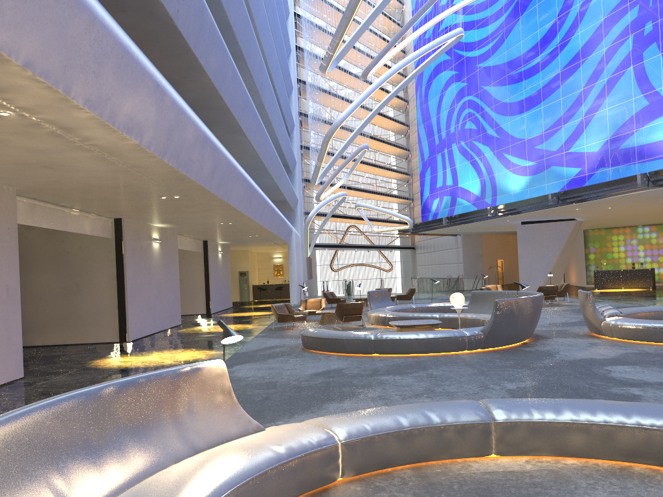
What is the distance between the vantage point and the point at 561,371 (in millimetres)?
8592

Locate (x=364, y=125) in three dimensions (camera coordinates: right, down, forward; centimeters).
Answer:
(164, -702, 2830)

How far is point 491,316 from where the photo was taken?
11.0 meters

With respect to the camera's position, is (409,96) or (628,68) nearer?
(628,68)

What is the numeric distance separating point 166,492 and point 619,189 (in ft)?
73.7

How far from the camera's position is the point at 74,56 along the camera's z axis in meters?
5.37

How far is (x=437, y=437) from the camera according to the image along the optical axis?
472 centimetres

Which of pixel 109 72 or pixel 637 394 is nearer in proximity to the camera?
pixel 109 72

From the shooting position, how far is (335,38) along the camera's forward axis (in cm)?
1775

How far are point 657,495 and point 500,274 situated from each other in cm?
4596

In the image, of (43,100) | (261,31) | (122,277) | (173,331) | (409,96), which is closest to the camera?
(43,100)

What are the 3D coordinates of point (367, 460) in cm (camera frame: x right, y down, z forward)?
(28, 151, 451)

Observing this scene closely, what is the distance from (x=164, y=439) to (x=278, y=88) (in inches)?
1097

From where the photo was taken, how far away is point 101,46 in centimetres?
573

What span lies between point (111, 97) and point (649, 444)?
243 inches

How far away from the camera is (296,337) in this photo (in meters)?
15.0

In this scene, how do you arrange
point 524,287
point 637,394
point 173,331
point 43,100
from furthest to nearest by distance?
point 173,331, point 524,287, point 637,394, point 43,100

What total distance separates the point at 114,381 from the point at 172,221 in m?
14.4

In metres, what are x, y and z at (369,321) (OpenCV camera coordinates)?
(1.15, 1.64, 17.45)

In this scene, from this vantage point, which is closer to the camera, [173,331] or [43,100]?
[43,100]

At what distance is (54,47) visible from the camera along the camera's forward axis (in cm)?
502

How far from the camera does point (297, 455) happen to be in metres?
4.11

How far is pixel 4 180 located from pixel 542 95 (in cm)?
2552
